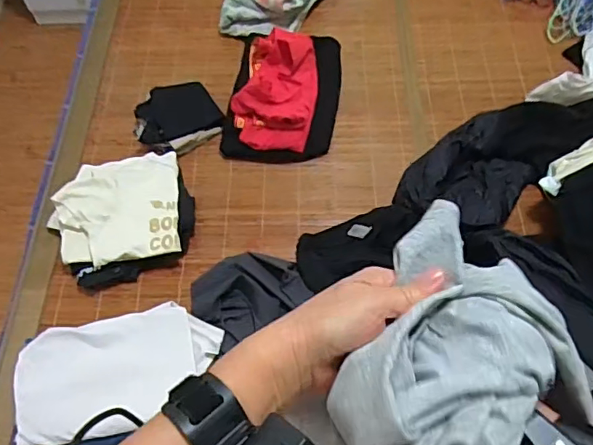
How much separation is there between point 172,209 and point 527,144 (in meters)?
0.691

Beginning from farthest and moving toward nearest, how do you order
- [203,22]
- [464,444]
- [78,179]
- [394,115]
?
[203,22] → [394,115] → [78,179] → [464,444]

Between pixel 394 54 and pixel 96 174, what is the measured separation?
0.706 meters

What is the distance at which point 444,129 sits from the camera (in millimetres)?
1100

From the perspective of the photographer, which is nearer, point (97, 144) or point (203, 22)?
point (97, 144)

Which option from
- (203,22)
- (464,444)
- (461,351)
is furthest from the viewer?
(203,22)

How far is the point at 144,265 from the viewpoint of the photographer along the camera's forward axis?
37.47 inches

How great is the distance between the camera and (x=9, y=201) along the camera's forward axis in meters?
1.638

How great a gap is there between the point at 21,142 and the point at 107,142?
0.850 meters

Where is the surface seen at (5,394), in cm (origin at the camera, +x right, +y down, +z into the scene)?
(-45.8, 27.1, 84.8)

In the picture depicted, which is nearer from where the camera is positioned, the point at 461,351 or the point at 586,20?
the point at 461,351

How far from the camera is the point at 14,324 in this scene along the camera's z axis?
928 millimetres

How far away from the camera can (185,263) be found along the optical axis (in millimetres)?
971

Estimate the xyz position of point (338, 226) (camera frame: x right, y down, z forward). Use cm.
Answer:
(7.5, 0.7, 96.8)

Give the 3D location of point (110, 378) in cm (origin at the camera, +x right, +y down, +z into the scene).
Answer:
(-28.9, 24.1, 83.5)

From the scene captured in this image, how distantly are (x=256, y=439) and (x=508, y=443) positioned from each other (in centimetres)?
13.9

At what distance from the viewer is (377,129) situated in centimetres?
111.9

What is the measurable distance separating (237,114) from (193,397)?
81.4cm

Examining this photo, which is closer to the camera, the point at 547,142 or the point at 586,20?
the point at 547,142

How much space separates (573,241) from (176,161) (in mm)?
721

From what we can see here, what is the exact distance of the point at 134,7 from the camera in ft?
4.290

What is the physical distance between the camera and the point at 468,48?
1.218 m

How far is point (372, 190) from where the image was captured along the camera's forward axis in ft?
3.427
